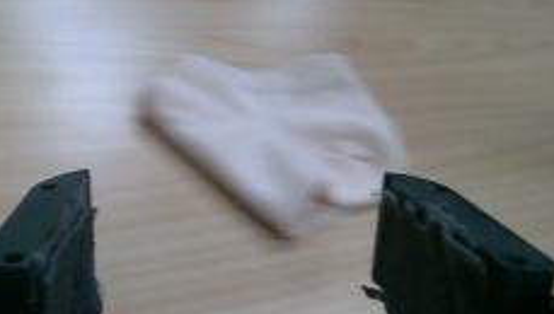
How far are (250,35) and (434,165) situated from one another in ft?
0.380

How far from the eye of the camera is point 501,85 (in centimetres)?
33.9

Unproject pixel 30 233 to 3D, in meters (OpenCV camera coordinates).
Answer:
(-0.037, 0.011, 0.073)

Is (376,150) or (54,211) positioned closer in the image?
(54,211)

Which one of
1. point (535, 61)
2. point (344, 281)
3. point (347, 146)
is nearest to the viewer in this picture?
point (344, 281)

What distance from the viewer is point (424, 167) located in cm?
24.7

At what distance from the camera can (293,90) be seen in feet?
0.758

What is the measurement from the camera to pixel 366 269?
7.38 inches

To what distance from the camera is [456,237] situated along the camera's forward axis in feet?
0.276

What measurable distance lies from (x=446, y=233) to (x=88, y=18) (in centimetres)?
21.9

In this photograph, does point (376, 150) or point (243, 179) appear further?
point (376, 150)

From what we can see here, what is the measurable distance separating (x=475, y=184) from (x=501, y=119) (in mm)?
71

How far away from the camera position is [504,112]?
31.3 centimetres

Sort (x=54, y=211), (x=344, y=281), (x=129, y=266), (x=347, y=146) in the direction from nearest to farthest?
(x=54, y=211), (x=129, y=266), (x=344, y=281), (x=347, y=146)

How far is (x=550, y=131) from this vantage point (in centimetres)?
31.3

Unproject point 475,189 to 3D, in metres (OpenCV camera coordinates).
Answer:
(0.084, 0.015, 0.247)

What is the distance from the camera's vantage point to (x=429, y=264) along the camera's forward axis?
89 mm

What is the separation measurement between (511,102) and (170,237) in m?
0.235

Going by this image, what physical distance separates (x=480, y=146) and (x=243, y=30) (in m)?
0.133

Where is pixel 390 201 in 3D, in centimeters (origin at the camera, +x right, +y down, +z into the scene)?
(2.0, 0.9, 10.2)

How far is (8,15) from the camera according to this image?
0.762ft

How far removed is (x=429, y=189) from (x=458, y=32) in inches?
12.21

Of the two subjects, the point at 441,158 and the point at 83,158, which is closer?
the point at 83,158
